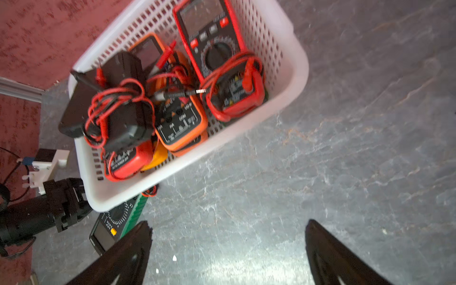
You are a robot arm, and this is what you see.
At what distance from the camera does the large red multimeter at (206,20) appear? It's roughly 0.215 m from the lens.
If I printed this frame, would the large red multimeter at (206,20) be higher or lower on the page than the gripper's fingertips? The large red multimeter at (206,20) is higher in the frame.
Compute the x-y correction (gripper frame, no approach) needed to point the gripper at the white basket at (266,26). Shift it 0.046 m right and 0.115 m up.
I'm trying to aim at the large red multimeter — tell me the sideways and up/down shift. The offset is 0.027 m left and 0.126 m up.
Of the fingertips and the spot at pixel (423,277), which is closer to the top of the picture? The fingertips are closer to the top edge than the spot at pixel (423,277).
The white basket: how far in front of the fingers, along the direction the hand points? I'd say 0.157 m.
